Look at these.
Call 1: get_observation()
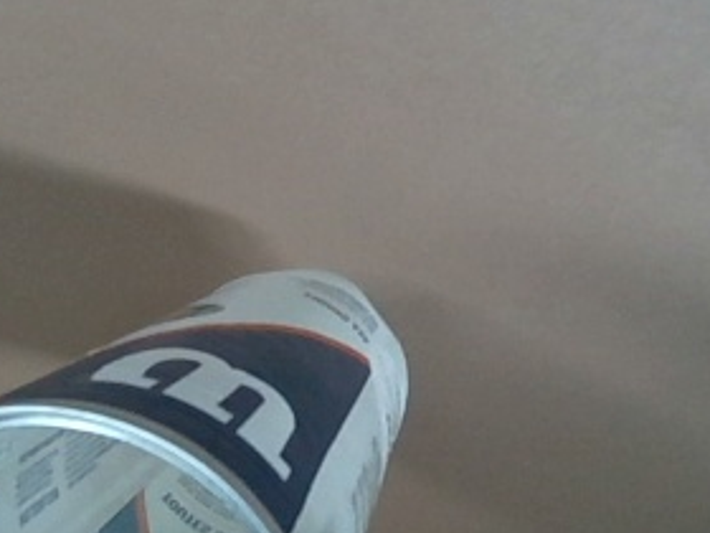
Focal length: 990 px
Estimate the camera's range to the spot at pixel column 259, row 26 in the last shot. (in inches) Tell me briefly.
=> The depth is 14.8 inches.
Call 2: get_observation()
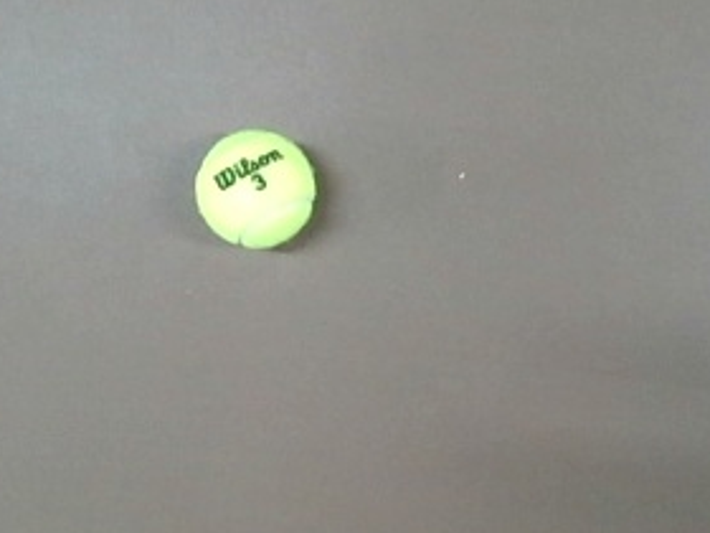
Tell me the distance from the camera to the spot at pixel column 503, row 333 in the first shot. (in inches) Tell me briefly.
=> 16.8 inches or so.
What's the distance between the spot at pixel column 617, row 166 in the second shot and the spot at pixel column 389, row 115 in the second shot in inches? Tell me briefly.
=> It comes to 5.6 inches.
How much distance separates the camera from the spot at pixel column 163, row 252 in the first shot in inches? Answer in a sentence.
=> The camera is 15.6 inches from the spot at pixel column 163, row 252 in the first shot.
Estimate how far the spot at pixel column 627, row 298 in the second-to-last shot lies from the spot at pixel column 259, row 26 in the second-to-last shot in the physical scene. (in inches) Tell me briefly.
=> My estimate is 7.7 inches.
